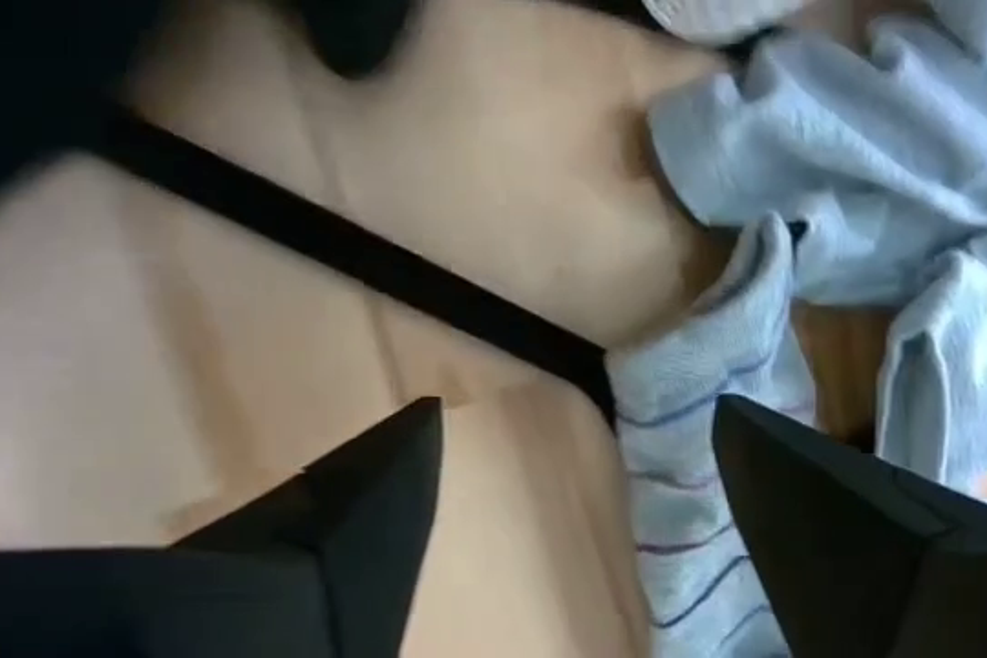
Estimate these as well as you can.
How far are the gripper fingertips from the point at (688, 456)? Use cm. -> 5.9 cm
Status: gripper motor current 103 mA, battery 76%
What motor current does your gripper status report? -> 103 mA
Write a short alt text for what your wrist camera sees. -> Gripper reaching toward pale striped fabric
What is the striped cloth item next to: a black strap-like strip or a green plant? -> A black strap-like strip
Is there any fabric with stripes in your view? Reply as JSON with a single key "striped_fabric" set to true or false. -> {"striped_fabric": true}
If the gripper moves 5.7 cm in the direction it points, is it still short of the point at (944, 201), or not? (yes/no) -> yes
